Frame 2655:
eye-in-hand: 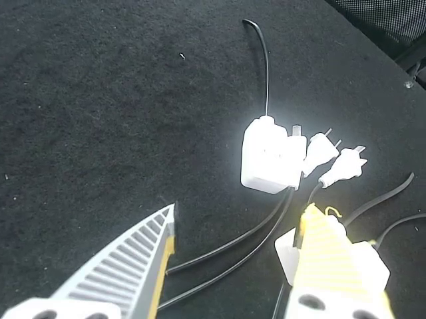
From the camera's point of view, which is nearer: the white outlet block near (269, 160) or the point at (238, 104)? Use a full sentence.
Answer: Looking at the white outlet block near (269, 160) and the point at (238, 104), what sits nearer the lens is the white outlet block near (269, 160).
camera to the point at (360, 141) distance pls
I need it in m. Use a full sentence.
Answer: In this image, the depth of the point at (360, 141) is roughly 0.281 m.
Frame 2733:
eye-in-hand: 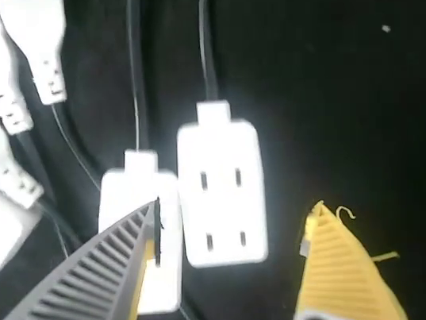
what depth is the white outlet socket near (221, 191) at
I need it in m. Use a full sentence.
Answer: The camera is separated from the white outlet socket near (221, 191) by 0.121 m.
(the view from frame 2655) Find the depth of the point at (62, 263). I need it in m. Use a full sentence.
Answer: The camera sees the point at (62, 263) at a depth of 0.154 m.
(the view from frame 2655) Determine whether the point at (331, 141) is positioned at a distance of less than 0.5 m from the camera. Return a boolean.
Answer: true
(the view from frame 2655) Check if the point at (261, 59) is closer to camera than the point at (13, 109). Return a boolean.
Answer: false
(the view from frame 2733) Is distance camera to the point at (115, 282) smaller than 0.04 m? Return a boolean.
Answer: false
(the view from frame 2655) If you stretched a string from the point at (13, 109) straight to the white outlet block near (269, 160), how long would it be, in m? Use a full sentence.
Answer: A string stretched from the point at (13, 109) to the white outlet block near (269, 160) would measure 0.161 m.
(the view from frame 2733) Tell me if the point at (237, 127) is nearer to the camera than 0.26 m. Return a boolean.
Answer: true
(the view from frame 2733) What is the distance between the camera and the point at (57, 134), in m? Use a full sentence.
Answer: From where the picture was taken, the point at (57, 134) is about 0.139 m away.
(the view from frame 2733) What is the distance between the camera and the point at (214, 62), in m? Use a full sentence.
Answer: The z-distance from the camera to the point at (214, 62) is 0.134 m.
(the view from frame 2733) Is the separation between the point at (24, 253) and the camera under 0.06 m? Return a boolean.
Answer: false
